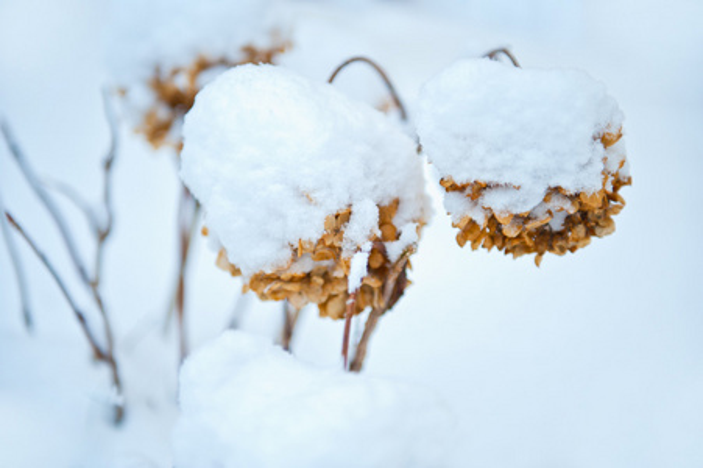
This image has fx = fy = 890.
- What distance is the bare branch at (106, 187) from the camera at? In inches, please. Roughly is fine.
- approximately 21 in
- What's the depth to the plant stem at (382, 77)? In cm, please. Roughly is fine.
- approximately 50 cm
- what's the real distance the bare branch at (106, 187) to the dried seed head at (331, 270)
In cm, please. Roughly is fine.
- approximately 18 cm
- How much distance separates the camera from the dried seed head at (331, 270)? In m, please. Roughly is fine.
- approximately 0.45 m
